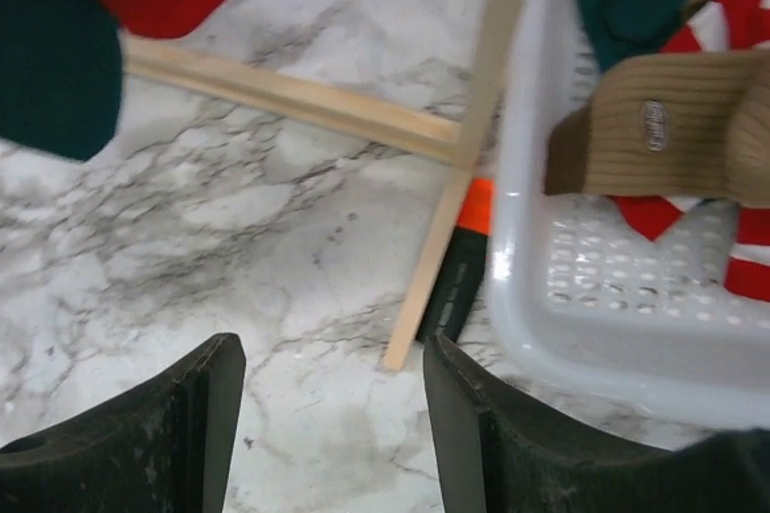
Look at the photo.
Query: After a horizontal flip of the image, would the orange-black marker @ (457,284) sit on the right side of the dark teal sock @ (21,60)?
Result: No.
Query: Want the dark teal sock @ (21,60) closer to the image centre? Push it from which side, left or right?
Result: Left.
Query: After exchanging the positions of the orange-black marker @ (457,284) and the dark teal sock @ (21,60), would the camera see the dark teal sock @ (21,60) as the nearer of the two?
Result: No.
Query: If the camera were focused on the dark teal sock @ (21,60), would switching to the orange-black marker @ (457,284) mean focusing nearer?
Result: No.
